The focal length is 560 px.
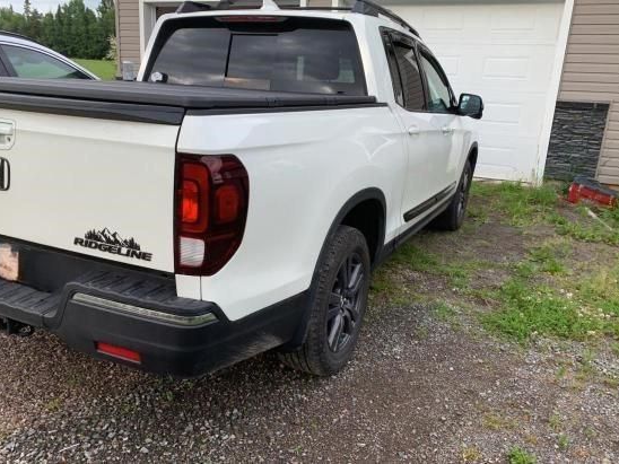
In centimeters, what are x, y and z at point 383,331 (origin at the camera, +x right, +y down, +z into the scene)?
(48, 64, 363)

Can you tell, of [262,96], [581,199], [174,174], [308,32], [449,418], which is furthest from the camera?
[581,199]

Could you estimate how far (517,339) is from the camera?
3637 millimetres

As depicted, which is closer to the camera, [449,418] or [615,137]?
[449,418]

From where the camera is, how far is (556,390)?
308 cm

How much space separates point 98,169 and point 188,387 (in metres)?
1.34

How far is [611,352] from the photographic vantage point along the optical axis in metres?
3.53

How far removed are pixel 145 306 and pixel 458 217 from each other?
456cm

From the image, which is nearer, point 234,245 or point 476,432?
point 234,245

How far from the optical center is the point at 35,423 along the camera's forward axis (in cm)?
252

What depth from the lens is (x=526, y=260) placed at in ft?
17.2

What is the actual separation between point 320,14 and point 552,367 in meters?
2.51

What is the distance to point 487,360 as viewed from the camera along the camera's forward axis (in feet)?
11.0

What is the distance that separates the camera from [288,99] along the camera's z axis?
2.31m

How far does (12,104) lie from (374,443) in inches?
81.8

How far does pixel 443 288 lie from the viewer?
4.42 metres

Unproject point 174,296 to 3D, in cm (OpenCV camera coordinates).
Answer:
(-48, 23, 200)

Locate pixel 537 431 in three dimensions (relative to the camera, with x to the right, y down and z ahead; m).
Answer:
(1.09, 0.96, 2.71)

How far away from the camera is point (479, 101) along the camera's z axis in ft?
16.2

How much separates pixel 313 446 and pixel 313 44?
2.30 meters

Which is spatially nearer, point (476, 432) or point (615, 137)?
point (476, 432)

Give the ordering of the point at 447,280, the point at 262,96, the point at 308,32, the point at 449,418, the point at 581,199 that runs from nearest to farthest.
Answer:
the point at 262,96, the point at 449,418, the point at 308,32, the point at 447,280, the point at 581,199

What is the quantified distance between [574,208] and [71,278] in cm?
671
